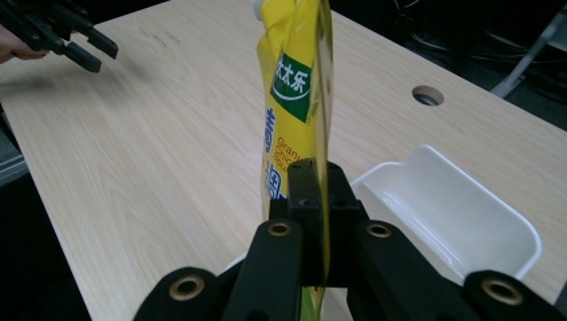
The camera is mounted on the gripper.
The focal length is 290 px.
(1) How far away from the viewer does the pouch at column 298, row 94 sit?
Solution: 10.9 centimeters
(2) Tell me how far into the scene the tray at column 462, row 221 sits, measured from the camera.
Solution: 28.8 centimeters
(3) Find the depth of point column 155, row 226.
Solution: 32.4 centimeters
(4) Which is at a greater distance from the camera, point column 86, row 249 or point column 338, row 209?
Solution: Point column 86, row 249
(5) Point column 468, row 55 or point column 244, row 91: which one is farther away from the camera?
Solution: Point column 468, row 55
